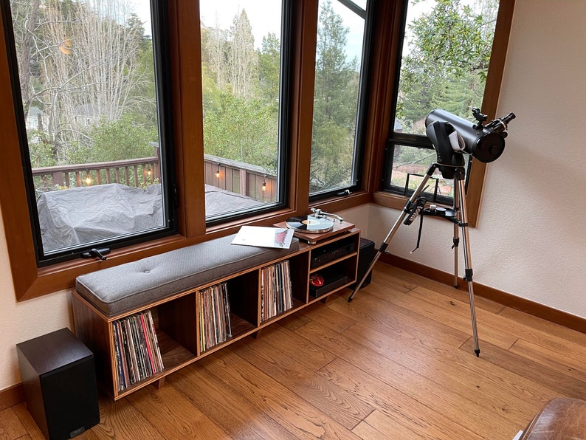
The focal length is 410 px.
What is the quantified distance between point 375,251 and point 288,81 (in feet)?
5.05

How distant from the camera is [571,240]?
2439 mm

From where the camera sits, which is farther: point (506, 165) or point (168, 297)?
point (506, 165)

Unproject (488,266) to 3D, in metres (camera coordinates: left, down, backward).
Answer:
(-1.34, 0.32, -2.81)

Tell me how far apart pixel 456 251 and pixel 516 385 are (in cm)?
91

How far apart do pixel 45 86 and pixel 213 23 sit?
887 millimetres

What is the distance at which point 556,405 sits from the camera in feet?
3.59

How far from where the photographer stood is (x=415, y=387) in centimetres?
196

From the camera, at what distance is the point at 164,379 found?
1.93 m

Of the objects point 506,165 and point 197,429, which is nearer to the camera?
point 197,429

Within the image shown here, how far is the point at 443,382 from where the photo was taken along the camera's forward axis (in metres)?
2.00

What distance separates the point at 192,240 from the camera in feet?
7.23

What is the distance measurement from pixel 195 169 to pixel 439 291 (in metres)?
1.91

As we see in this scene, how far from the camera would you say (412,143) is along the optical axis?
10.1 ft

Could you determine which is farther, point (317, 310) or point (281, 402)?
point (317, 310)

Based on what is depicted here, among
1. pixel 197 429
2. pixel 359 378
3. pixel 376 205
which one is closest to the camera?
pixel 197 429

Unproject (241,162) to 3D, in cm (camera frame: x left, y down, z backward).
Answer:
(31, -35, -250)

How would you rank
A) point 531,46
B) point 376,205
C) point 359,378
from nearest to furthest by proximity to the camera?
1. point 359,378
2. point 531,46
3. point 376,205

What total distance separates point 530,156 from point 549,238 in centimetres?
51

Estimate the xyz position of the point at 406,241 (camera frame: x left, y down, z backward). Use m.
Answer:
(-0.89, 0.17, -3.25)

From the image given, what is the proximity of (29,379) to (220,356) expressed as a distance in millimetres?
847

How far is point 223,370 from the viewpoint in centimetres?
203

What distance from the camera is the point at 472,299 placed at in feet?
7.16
